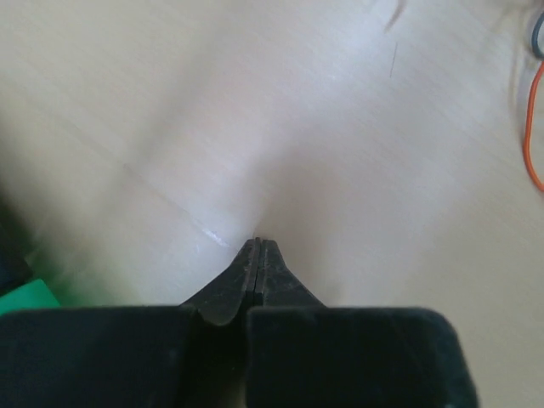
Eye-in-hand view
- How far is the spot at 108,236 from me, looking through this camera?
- 156 mm.
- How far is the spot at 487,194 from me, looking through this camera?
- 145 mm.
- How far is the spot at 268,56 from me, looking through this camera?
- 138 mm.
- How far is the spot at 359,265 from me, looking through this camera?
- 154 mm.
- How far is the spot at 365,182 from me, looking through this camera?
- 146 mm.
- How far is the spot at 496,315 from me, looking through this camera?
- 155 mm.
